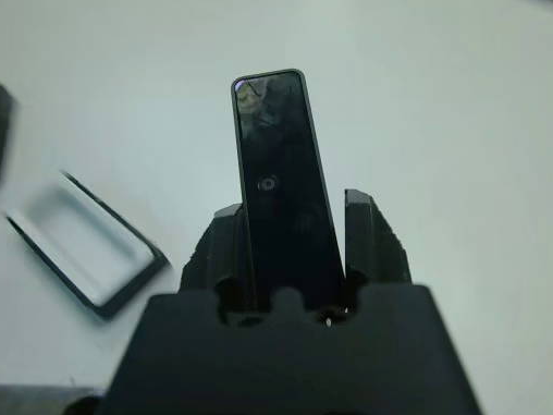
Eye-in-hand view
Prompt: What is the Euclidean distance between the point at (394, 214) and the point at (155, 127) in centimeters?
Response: 21.8

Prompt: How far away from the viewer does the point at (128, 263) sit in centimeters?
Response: 21.9

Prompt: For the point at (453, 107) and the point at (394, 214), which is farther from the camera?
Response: point at (453, 107)

